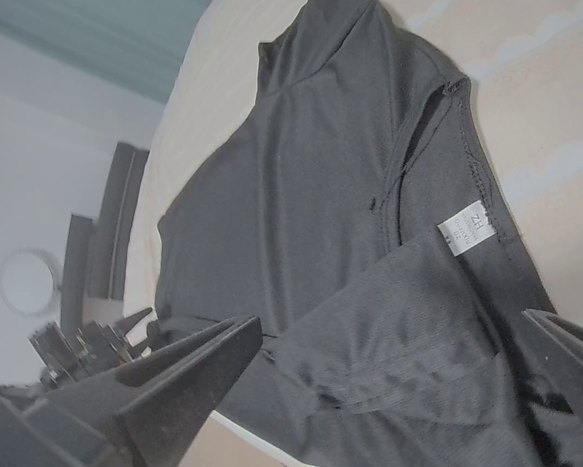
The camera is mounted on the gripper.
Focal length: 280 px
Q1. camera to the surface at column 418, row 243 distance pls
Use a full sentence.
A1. The depth of the surface at column 418, row 243 is 14.8 cm.

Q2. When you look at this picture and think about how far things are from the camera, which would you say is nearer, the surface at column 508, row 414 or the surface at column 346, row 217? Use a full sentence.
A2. Between the surface at column 346, row 217 and the surface at column 508, row 414, the nearer to the camera turns out to be the surface at column 508, row 414.

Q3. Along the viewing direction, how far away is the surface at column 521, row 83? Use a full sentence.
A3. By my estimate, the surface at column 521, row 83 is 10.3 cm from the camera.

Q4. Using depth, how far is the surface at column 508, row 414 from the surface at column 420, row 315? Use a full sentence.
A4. The surface at column 508, row 414 and the surface at column 420, row 315 sit about 6.8 cm from each other.

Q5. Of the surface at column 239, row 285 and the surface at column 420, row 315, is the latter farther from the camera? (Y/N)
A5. N.

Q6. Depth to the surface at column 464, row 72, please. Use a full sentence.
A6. In this image, the depth of the surface at column 464, row 72 is roughly 13.1 cm.

